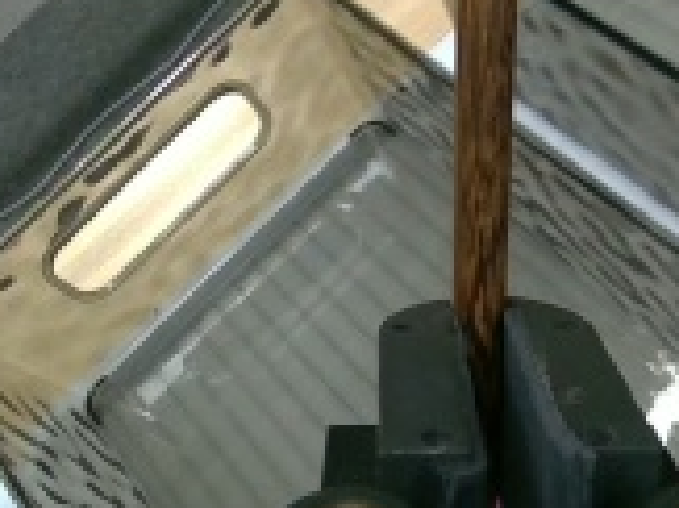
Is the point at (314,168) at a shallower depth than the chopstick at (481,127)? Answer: no
